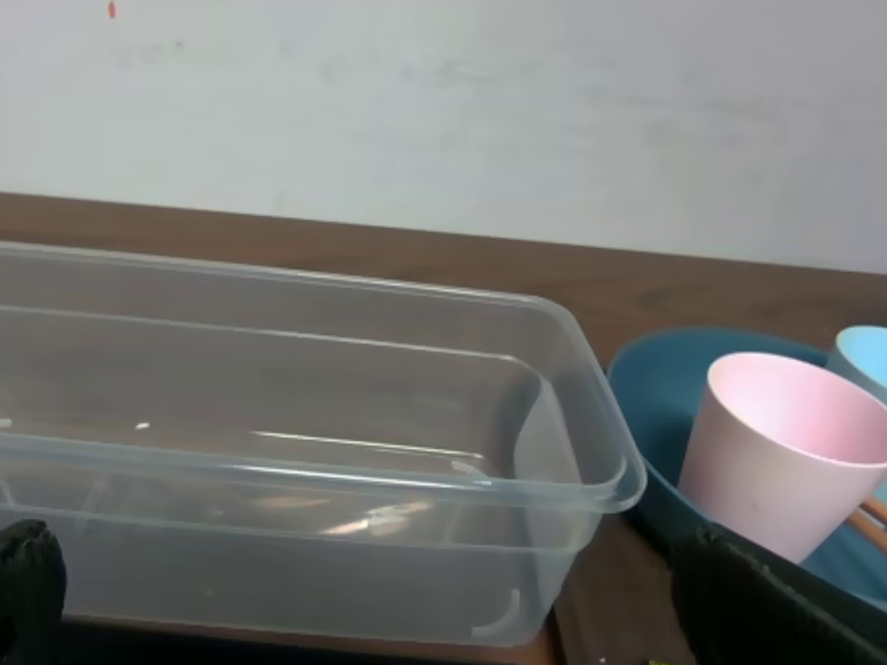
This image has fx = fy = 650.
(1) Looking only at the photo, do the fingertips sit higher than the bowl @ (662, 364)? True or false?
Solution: false
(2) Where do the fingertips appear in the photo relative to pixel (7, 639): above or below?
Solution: above
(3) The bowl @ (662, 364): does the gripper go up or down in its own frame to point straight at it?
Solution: down
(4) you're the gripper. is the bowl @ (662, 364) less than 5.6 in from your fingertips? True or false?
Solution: false
